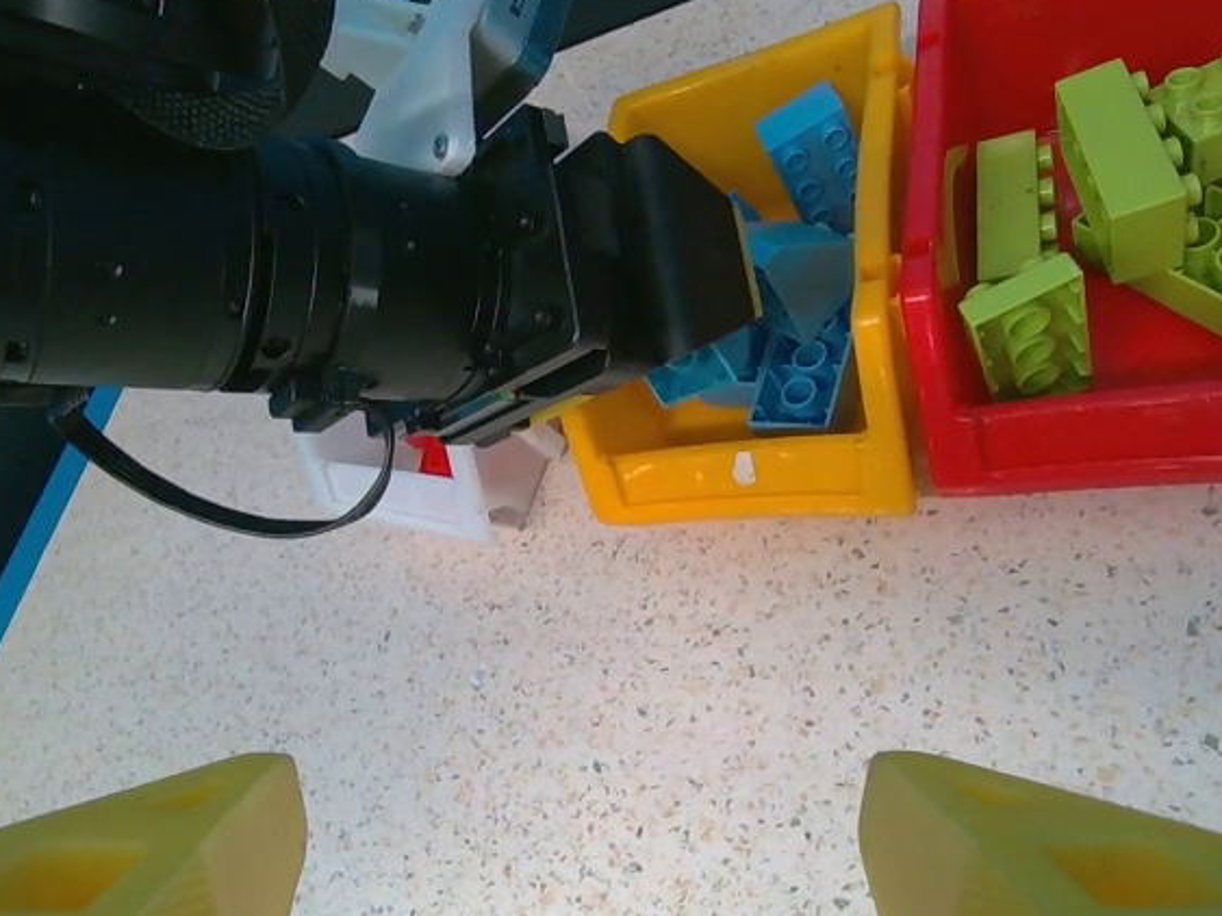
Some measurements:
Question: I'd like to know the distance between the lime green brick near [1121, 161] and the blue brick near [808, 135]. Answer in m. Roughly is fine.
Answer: About 0.11 meters.

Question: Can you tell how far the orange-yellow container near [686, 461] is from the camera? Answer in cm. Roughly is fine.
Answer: Looks like 30 centimeters.

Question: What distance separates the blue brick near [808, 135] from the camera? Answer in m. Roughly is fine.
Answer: Roughly 0.32 meters.

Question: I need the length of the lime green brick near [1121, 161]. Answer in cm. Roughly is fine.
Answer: Estimated 7 centimeters.

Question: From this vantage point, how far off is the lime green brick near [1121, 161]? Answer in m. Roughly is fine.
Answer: Roughly 0.25 meters.

